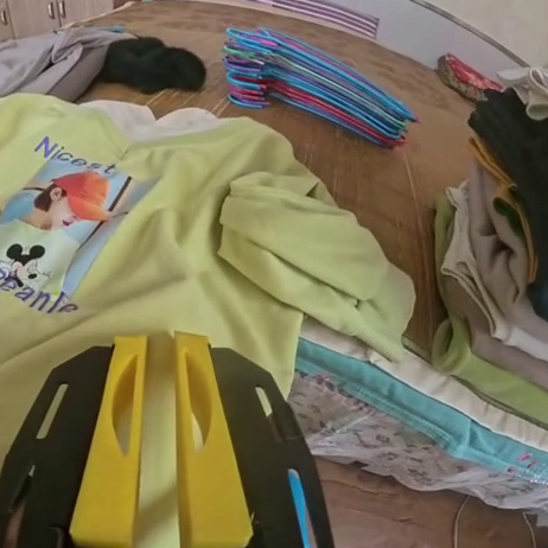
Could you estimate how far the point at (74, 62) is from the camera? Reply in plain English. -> Estimated at 22.4 inches.
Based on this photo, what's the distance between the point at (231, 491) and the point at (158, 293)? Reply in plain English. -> The distance is about 8.9 inches.
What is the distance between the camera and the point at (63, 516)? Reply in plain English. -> The depth is 1.7 inches.
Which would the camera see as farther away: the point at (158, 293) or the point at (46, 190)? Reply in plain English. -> The point at (46, 190) is the farther one.
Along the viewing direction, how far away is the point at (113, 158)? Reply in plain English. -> The depth is 15.2 inches.
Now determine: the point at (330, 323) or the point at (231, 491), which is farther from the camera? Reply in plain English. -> It would be the point at (330, 323).
